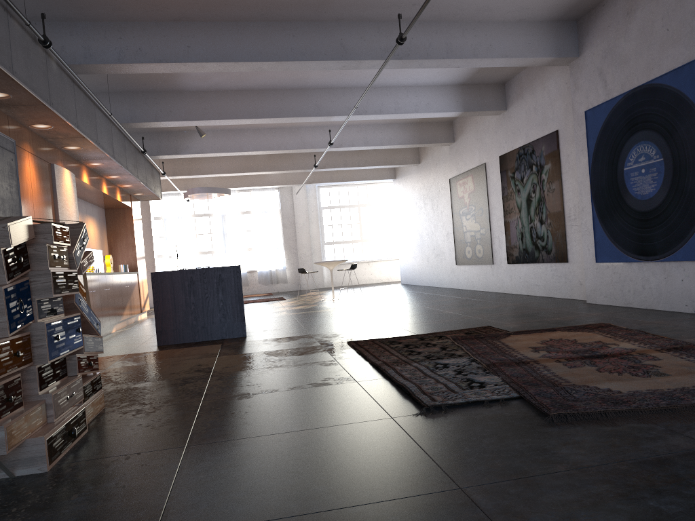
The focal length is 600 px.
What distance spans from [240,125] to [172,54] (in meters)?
5.57

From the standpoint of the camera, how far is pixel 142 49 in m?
7.22

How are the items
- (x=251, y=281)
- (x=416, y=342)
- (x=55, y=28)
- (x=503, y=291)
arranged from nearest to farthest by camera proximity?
(x=416, y=342) < (x=55, y=28) < (x=503, y=291) < (x=251, y=281)

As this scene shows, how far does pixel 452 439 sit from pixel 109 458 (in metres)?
1.71

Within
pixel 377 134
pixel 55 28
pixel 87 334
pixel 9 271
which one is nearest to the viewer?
pixel 9 271

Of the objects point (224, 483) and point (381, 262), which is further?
point (381, 262)

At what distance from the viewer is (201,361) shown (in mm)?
6123

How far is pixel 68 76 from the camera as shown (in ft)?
22.7

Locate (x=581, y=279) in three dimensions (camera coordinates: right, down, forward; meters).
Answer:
(3.21, 0.10, 9.23)

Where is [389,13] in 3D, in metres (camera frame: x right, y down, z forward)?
(0.20, -3.29, 7.60)

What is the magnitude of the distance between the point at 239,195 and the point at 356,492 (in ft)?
66.0

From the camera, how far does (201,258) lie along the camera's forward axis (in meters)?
21.3

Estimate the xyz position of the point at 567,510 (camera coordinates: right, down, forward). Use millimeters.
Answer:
(646, 788, 1999)

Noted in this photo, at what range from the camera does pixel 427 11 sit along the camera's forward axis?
7.64m

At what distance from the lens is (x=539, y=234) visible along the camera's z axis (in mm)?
10413

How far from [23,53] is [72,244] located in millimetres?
2789

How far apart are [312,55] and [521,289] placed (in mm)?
5965

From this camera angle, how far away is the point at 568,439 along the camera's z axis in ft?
8.94

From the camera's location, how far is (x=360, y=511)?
83.7 inches

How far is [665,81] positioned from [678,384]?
460 centimetres

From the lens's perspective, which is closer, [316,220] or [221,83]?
[221,83]

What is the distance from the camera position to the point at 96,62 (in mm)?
7115

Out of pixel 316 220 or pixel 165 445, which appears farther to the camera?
pixel 316 220
